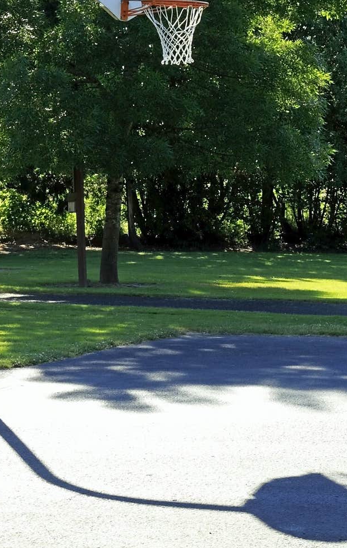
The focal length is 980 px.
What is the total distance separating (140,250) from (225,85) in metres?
17.3

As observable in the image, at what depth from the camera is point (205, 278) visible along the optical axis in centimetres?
2307

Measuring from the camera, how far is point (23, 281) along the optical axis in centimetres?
2137

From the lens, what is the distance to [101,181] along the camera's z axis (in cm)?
3185

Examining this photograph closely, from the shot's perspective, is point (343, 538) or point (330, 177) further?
point (330, 177)

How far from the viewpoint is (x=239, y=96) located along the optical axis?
18.2m

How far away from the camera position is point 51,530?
5.00 meters

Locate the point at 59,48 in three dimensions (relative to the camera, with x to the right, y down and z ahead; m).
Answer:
(-2.10, -4.14, 17.90)

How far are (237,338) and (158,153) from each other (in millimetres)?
5787

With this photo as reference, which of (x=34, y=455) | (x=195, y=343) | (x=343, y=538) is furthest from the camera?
(x=195, y=343)

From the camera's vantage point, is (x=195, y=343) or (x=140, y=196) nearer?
(x=195, y=343)

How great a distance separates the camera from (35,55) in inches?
717

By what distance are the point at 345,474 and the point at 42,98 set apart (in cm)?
1254

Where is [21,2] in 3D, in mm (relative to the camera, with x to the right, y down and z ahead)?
(-2908, -5174, 18597)

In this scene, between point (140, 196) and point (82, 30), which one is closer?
point (82, 30)

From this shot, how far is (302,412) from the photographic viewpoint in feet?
26.3

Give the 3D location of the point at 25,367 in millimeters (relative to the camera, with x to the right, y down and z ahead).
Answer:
(-1551, 976, 10286)

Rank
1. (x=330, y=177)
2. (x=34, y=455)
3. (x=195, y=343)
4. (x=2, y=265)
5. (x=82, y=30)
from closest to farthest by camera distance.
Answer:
(x=34, y=455)
(x=195, y=343)
(x=82, y=30)
(x=2, y=265)
(x=330, y=177)

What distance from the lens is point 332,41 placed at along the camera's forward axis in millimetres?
33913

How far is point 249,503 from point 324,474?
2.65 ft

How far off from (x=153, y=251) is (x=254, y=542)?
3034 centimetres

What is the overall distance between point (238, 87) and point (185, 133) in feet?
5.04

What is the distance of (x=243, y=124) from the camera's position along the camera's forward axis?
18.1 metres
